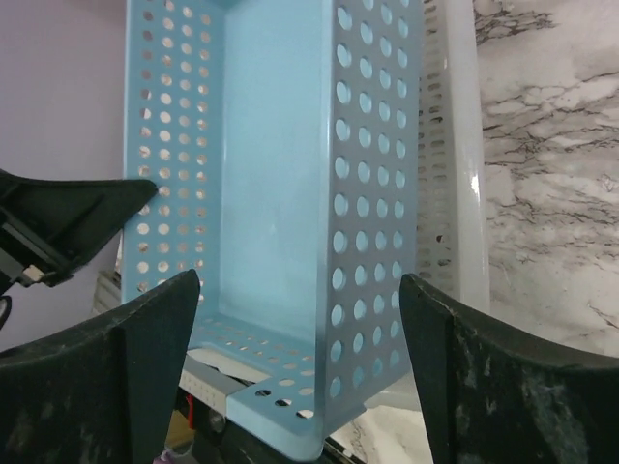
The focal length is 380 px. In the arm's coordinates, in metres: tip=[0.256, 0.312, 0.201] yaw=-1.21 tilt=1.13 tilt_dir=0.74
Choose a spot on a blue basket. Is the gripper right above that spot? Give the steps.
Blue basket: at (272, 128)
Going straight down, the gripper lands at: (455, 281)
Error right in the image ≈ -0.095 m
Error up in the image ≈ 0.118 m
Image right, in the arm's axes = (cos(yaw), sin(yaw)) = (cos(-1.21), sin(-1.21)) = (0.353, -0.936)
Image up, in the arm's axes = (-sin(yaw), cos(yaw)) = (0.936, 0.353)
Move = error right × image right + error up × image up = -0.095 × (0.353, -0.936) + 0.118 × (0.936, 0.353) = (0.077, 0.131) m
Target = tip + move = (0.256, 0.312) + (0.077, 0.131) = (0.333, 0.443) m
Length of the move = √(0.077² + 0.131²) = 0.152 m
Lined up (within 0.02 m)? 0.152 ≥ 0.02, so no
